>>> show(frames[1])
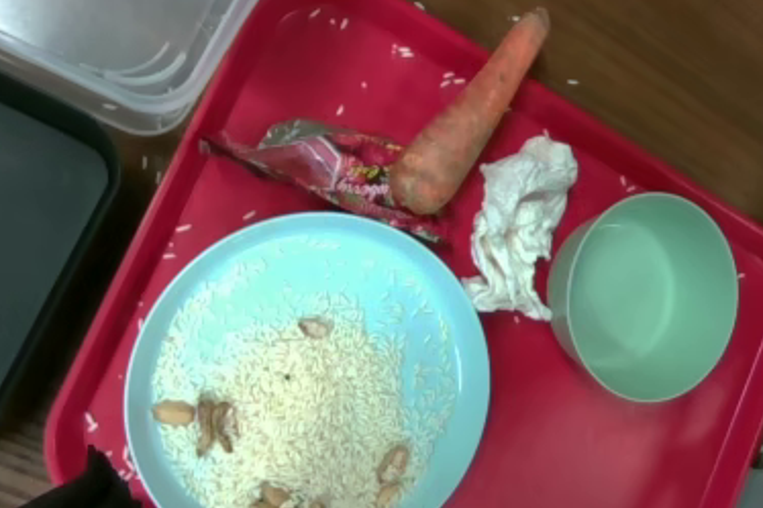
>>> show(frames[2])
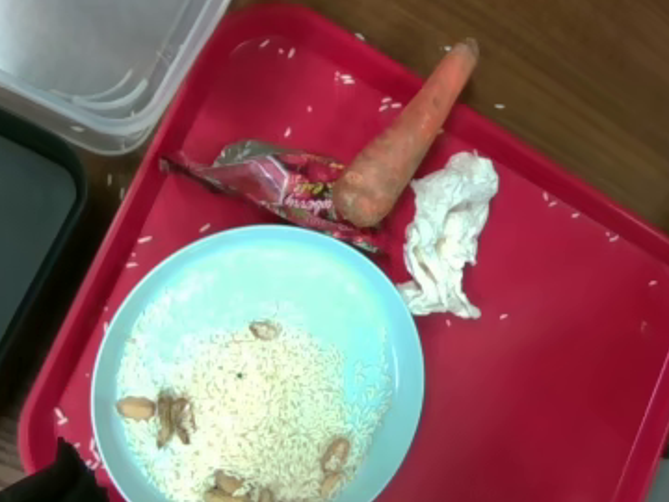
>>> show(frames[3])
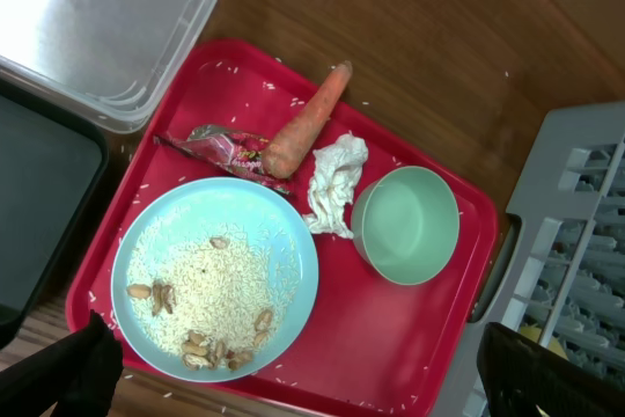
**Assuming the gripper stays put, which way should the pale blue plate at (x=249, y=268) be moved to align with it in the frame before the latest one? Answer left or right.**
Right

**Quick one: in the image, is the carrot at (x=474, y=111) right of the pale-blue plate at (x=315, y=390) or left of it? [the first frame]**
Right

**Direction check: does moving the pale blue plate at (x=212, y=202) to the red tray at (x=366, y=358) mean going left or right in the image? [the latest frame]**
Right

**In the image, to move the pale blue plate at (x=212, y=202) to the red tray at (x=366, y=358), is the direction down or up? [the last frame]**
Down

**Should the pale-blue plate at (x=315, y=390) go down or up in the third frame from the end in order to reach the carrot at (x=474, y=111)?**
Up

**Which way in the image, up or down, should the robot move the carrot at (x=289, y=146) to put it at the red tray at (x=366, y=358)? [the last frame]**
Down

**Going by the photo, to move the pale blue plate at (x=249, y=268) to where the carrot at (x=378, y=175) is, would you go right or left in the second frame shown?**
Right

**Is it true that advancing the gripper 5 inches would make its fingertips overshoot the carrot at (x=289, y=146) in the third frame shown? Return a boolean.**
False

